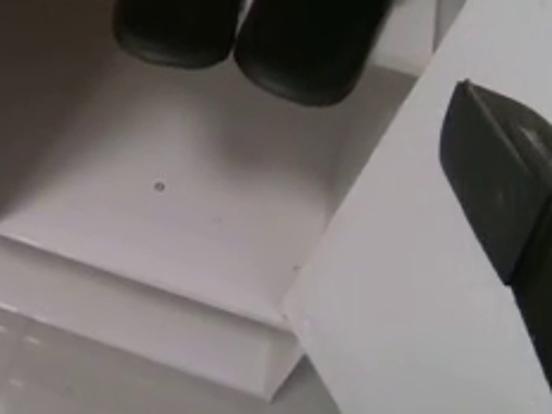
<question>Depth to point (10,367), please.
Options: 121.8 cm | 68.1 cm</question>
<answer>68.1 cm</answer>
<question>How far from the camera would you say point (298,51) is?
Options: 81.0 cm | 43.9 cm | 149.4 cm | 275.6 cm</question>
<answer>43.9 cm</answer>
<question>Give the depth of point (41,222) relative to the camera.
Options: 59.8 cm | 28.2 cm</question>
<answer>59.8 cm</answer>
